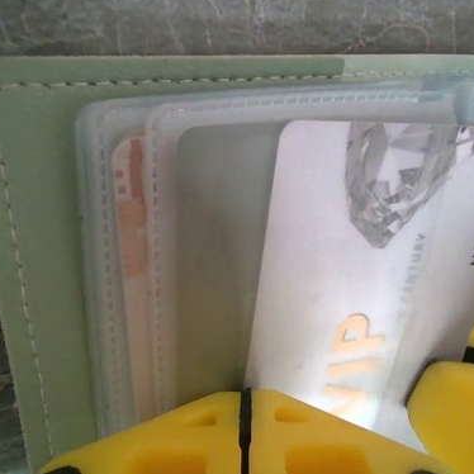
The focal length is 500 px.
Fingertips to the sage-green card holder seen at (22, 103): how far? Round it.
7cm
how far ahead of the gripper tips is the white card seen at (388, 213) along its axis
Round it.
1cm
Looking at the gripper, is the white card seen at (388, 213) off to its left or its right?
Right
